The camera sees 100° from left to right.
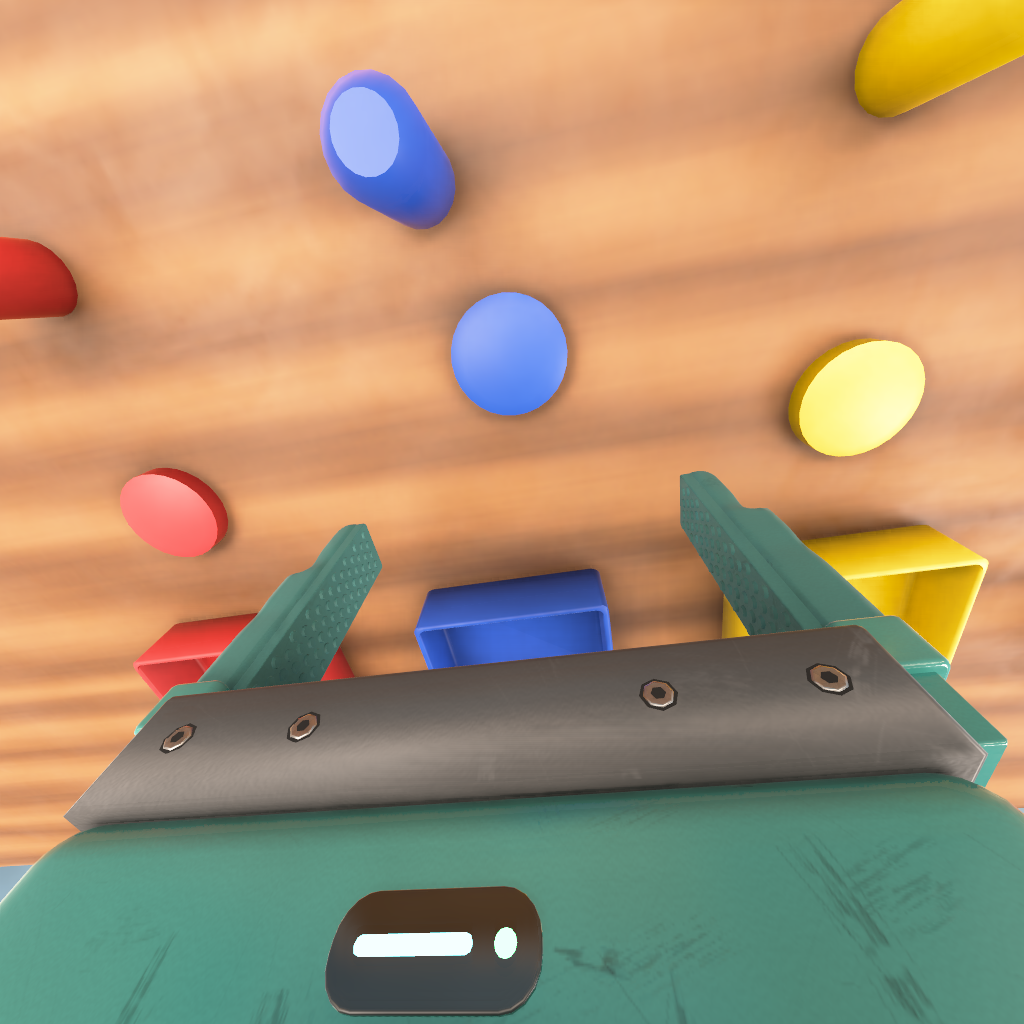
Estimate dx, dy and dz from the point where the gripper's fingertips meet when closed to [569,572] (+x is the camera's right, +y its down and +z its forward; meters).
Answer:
(0.026, 0.026, 0.058)

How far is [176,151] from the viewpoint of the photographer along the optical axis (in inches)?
5.58

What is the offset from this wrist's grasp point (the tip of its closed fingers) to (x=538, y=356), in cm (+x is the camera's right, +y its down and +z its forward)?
(0.7, -6.2, 0.5)

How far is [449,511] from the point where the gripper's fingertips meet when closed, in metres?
0.058

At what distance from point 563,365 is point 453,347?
42 millimetres

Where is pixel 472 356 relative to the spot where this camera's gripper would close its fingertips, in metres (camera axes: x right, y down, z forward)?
(-0.018, -0.062, 0.006)

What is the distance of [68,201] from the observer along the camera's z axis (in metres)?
0.149

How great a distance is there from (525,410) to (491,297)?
42 mm

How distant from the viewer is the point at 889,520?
0.635 ft

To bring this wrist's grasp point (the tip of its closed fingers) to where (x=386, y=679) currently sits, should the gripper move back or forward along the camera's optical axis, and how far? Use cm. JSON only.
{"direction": "back", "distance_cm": 8.6}

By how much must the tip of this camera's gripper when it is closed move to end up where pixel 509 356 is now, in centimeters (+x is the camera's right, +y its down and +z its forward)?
(-0.4, -6.2, 0.5)

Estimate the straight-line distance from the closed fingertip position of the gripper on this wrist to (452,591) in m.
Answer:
0.080

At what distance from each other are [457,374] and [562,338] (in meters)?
0.042

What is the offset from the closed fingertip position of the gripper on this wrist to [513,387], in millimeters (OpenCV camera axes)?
(-2, -52, 10)

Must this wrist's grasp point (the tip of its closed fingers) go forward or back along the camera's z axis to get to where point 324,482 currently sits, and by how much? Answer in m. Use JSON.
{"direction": "forward", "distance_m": 0.043}

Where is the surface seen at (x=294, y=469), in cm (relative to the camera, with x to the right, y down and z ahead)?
(-9.9, -1.9, 19.4)

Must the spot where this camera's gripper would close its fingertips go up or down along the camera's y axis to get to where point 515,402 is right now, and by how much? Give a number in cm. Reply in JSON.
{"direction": "up", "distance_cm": 4.7}

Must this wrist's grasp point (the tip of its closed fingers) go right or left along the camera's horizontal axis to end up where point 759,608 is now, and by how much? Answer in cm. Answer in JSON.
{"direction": "right", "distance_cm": 5.1}

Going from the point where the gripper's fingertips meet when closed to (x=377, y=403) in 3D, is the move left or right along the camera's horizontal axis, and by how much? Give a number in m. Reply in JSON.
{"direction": "left", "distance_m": 0.060}

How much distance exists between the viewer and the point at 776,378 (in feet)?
0.549
